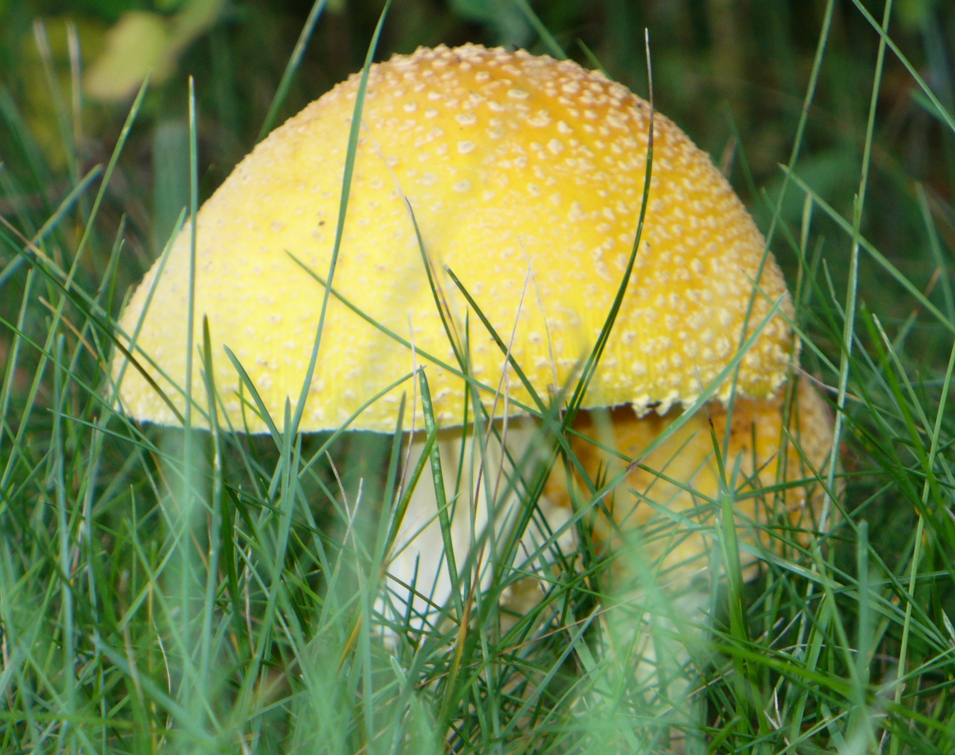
A straight line from the mushroom at (506, 246) to the white mushroom stem at (467, 517) would be fifty-four millimetres long.
The physical width of the mushroom at (506, 246) comes out to ninety-three millimetres.
The range from the camera to the mushroom at (506, 246) is one hundred eighty-seven millimetres.
Looking at the white mushroom stem at (467, 517) and the blurred yellow leaf at (130, 56), the camera sits closer to the white mushroom stem.
